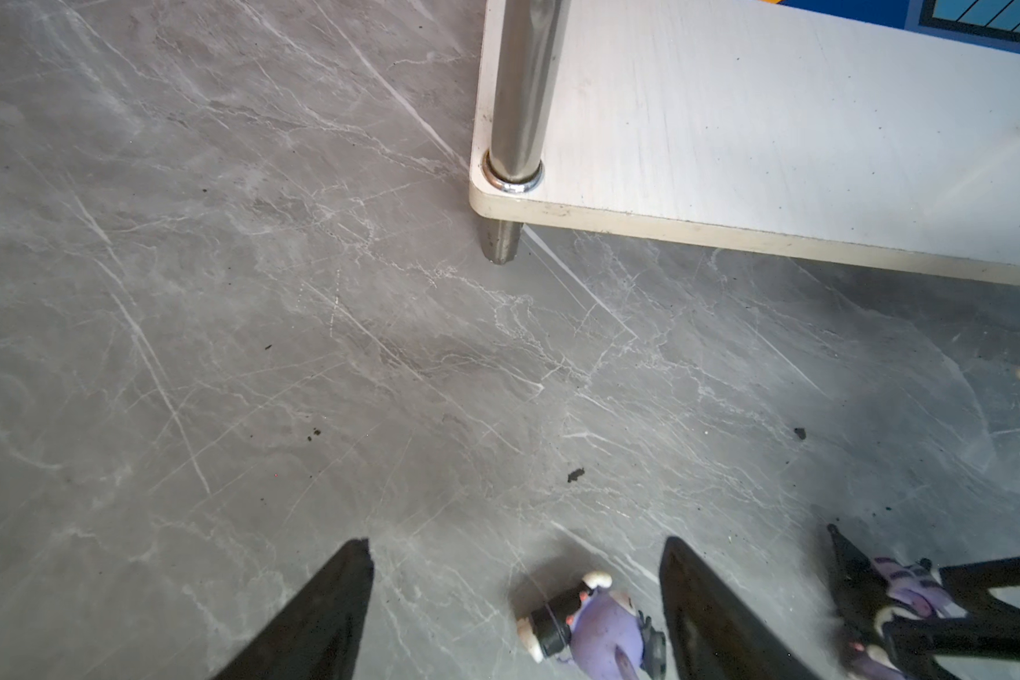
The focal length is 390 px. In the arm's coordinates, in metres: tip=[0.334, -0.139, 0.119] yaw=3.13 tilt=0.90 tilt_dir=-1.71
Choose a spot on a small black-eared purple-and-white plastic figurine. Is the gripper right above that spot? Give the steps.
Small black-eared purple-and-white plastic figurine: pixel (588, 619)
Going straight down, the gripper lands at: (477, 544)
Offset right in the image ≈ 0.044 m
Offset up in the image ≈ -0.025 m
Image right, in the arm's axes = (cos(yaw), sin(yaw)) = (cos(3.13), sin(3.13)) = (-1.000, 0.012)
Image up, in the arm's axes = (-sin(yaw), cos(yaw)) = (-0.012, -1.000)
Move = offset right × image right + offset up × image up = 0.044 × (-1.000, 0.012) + (-0.025) × (-0.012, -1.000) = (-0.044, 0.026) m
Goal = tip + move = (0.334, -0.139) + (-0.044, 0.026) = (0.290, -0.113) m
Length of the move = √((-0.044)² + 0.026²) = 0.051 m
Lined up (within 0.02 m)? 0.051 ≥ 0.02, so no
